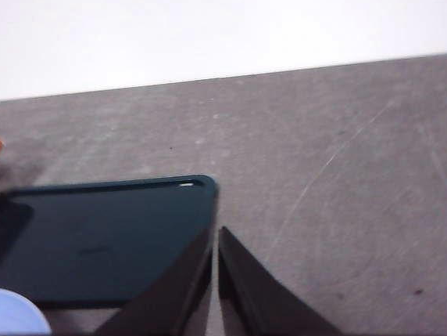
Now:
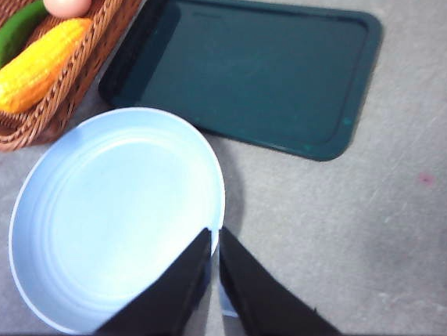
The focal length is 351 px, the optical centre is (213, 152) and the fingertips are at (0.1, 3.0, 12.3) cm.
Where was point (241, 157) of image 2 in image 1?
[86, 325]
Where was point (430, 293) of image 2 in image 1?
out of view
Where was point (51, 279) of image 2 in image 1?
out of view
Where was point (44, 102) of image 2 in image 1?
out of view
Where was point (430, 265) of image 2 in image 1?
out of view
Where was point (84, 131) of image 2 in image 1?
out of view
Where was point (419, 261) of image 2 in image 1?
out of view
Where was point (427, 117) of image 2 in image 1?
[270, 240]
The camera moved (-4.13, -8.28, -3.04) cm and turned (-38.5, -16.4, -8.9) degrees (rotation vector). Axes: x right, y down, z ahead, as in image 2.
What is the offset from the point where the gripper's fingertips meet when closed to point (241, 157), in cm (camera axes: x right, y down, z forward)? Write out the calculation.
In image 1: (86, 325)
Lens distortion: small
Corrected for the turn = (86, 325) rotated by (38.5, 16.4, 8.9) degrees = (195, 61)
Disparity in y = 61 − 157 = -96 px
Pixels from centre = 61 − 152 = -91 px
Depth = (focal length × move down − pixels from centre × move ahead) ÷ disparity = (351 × (-8.28) − (-91) × (-3.04)) ÷ (-96) = (-2906.28 − 276.64) ÷ (-96) = -3182.92 ÷ (-96) = 33.2 cm
Right of the camera = (x − centre x) × depth ÷ focal length = (241 − 213) × 33.2 ÷ 351 = 2.6 cm
Down from the camera = (y − centre y) × depth ÷ focal length = (157 − 152) × 33.2 ÷ 351 = 0.5 cm
Offset = (right, down, depth) − fingertips = (2.6, 0.5, 33.2) − (0.1, 3.0, 12.3) = (2.5, -2.5, 20.9) cm
Would closing now pinch that exact spot? no
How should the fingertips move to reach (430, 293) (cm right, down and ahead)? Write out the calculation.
In image 1: out of view, so can't triangulate
Depth by eye ≈ 24.7 cm
Right of the camera = (x − centre x) × depth ÷ focal length = (430 − 213) × 24.7 ÷ 351 = 15.3 cm
Down from the camera = (y − centre y) × depth ÷ focal length = (293 − 152) × 24.7 ÷ 351 = 9.9 cm
Offset = (right, down, depth) − fingertips = (15.3, 9.9, 24.7) − (0.1, 3.0, 12.3) = (15.2, 6.9, 12.4) cm
Would closing now pinch that exact spot? no
